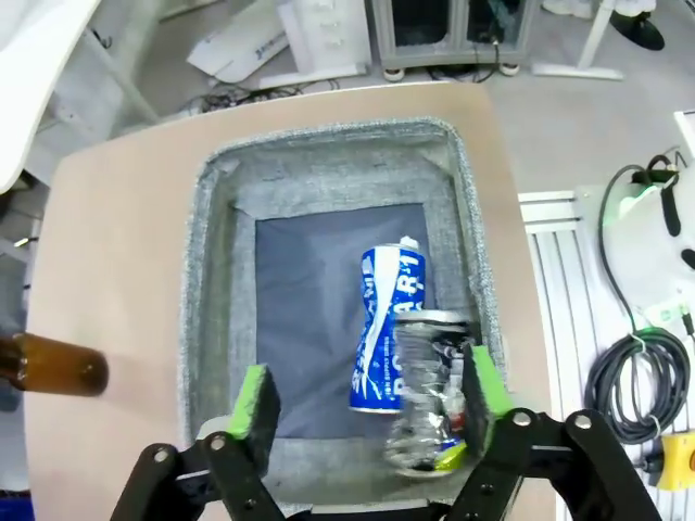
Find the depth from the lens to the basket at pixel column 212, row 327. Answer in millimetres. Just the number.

309

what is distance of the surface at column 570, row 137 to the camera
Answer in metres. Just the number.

1.326

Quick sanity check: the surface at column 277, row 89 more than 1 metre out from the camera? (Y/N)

Y

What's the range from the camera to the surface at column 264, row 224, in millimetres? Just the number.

370

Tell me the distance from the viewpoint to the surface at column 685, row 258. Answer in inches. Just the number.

11.8

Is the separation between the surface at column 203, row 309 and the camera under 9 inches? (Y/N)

N

